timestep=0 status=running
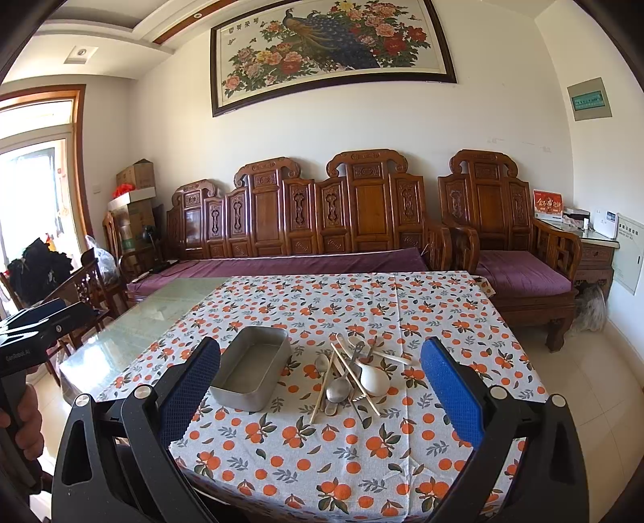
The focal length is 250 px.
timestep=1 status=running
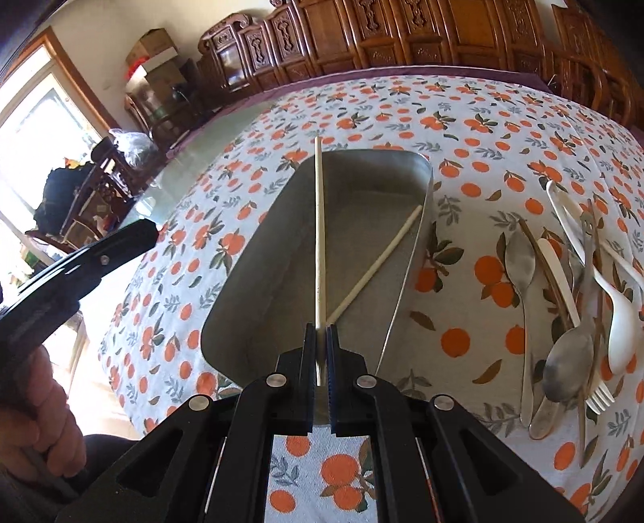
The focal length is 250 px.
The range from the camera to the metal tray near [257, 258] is 0.20 m.
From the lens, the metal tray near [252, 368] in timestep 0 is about 0.51 m away.
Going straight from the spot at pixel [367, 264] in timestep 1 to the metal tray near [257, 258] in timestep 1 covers 0.09 m.
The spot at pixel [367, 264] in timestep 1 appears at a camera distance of 0.20 m.
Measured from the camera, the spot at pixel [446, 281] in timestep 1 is 0.17 m away.
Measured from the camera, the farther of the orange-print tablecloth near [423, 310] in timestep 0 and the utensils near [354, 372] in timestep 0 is the orange-print tablecloth.
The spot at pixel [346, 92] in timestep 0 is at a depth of 1.34 m.
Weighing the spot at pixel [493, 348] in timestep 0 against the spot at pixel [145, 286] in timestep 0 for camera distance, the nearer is the spot at pixel [493, 348] in timestep 0.
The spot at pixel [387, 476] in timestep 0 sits 0.25 m from the camera.
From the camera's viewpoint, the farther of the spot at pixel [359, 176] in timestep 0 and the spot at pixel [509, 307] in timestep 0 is the spot at pixel [359, 176] in timestep 0.
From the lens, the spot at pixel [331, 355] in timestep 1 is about 0.10 m away.
